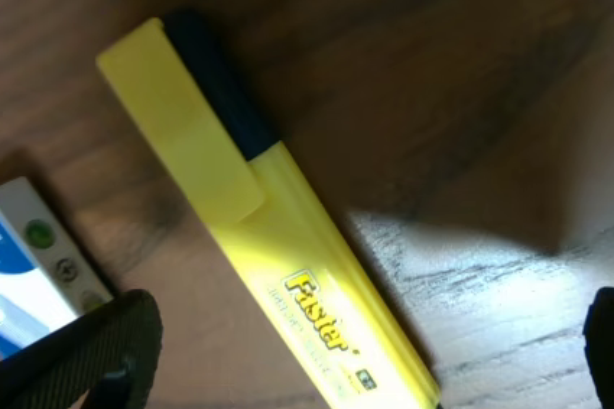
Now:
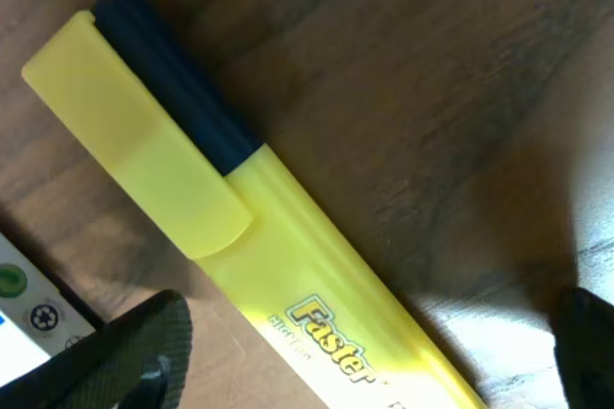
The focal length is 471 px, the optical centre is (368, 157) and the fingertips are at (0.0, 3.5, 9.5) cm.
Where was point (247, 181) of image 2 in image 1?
[264, 167]
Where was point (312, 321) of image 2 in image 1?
[301, 291]
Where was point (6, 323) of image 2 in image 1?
[35, 269]
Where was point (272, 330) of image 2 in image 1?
[267, 296]
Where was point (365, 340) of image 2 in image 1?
[343, 313]
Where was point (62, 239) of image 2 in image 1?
[90, 204]
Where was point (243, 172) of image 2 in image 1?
[262, 160]
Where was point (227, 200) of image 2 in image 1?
[247, 181]
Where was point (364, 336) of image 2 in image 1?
[343, 309]
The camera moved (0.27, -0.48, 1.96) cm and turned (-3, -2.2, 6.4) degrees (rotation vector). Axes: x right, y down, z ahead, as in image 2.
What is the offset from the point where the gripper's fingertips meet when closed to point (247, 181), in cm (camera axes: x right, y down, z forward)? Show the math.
In image 1: (264, 167)
Lens distortion: small
Corrected for the turn = (264, 167) rotated by (3, 2.2, -6.4) degrees = (283, 153)
Shift in x = 283 - 247 = 36 px
Pixels from centre = 283 - 368 = -85 px
Depth = (focal length * move right - pixels from centre * move ahead) / shift = (471 * 0.27 - (-85) * 1.96) / 36 = (127.17 - (-166.6)) / 36 = 293.77 / 36 = 8.2 cm
Right of the camera = (x - centre x) * depth / focal length = (247 - 368) * 8.2 / 471 = -2.1 cm
Down from the camera = (y - centre y) * depth / focal length = (181 - 157) * 8.2 / 471 = 0.4 cm
From the fingertips = (right, down, depth) - fingertips = (-2.1, 0.4, 8.2) - (0.0, 3.5, 9.5) = (-2.1, -3.1, -1.3) cm
Is that point where the fingertips would close? no
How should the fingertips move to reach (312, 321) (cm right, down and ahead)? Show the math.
In image 1: (301, 291)
Lens distortion: small
Corrected for the turn = (301, 291) rotated by (3, 2.2, -6.4) degrees = (334, 270)
Shift in y = 270 - 321 = -51 px
Pixels from centre = 270 - 157 = 113 px
Depth = (focal length * move down - pixels from centre * move ahead) / shift = (471 * (-0.48) - 113 * 1.96) / (-51) = (-226.08 - 221.48) / (-51) = -447.56 / (-51) = 8.8 cm
Right of the camera = (x - centre x) * depth / focal length = (312 - 368) * 8.8 / 471 = -1.0 cm
Down from the camera = (y - centre y) * depth / focal length = (321 - 157) * 8.8 / 471 = 3.1 cm
From the fingertips = (right, down, depth) - fingertips = (-1.0, 3.1, 8.8) - (0.0, 3.5, 9.5) = (-1.0, -0.4, -0.7) cm
Is that point where the fingertips would close? yes
